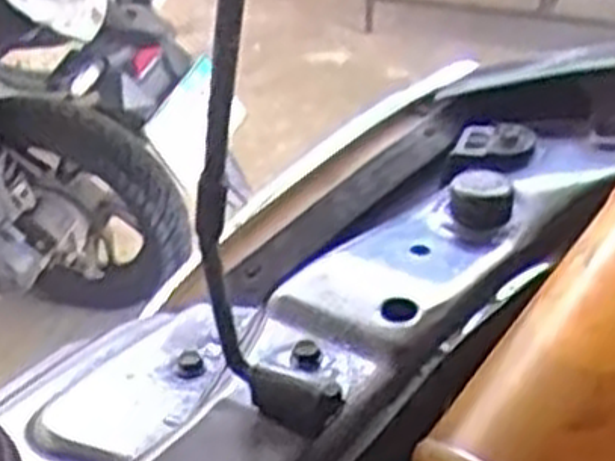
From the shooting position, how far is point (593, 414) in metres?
0.411

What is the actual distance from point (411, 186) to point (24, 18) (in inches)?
48.71

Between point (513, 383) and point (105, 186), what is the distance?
1709 mm

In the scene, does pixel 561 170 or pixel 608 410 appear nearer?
pixel 608 410

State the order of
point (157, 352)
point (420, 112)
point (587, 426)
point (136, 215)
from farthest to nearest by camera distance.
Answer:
point (136, 215)
point (420, 112)
point (157, 352)
point (587, 426)

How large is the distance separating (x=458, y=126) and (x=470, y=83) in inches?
1.11

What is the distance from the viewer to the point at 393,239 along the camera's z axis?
0.519m

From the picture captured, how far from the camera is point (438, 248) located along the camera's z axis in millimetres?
502

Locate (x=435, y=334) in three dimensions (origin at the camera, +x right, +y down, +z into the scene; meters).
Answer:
(0.055, 0.045, 0.469)

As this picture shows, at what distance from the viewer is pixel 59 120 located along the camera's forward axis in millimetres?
2026

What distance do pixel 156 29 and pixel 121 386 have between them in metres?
1.417

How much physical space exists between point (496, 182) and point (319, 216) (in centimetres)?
10.5

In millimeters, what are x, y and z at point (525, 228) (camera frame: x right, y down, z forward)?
(101, -1, 509)

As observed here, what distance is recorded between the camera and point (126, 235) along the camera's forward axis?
2.123 m

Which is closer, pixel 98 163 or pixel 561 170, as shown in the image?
pixel 561 170

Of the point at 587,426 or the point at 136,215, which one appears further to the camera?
the point at 136,215

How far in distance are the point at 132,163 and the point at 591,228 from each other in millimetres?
1584

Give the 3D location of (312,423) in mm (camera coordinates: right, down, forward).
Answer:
(2, 72, 411)

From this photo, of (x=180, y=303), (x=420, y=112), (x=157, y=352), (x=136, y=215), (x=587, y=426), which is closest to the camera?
(x=587, y=426)

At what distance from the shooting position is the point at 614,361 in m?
0.423

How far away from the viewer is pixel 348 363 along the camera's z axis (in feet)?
1.443

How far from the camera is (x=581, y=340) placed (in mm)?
425

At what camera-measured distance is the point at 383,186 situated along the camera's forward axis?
582 millimetres
